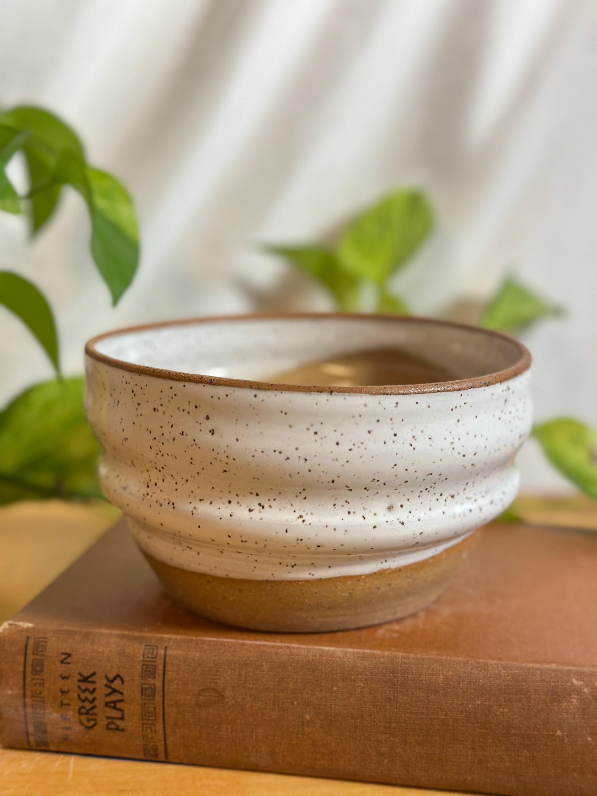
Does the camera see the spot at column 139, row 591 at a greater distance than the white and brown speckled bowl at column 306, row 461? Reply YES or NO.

YES.

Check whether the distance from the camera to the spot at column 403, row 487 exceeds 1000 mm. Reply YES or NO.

NO.

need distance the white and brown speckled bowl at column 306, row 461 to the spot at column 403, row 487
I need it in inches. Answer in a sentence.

As the crow flies, the white and brown speckled bowl at column 306, row 461 to the spot at column 403, row 487 is 1.4 in.

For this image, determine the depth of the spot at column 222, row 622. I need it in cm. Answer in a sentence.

Measured from the camera, the spot at column 222, row 622 is 45.0 cm away.

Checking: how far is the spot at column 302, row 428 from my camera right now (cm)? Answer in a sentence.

The distance between the lens and the spot at column 302, row 428 is 40.3 cm.

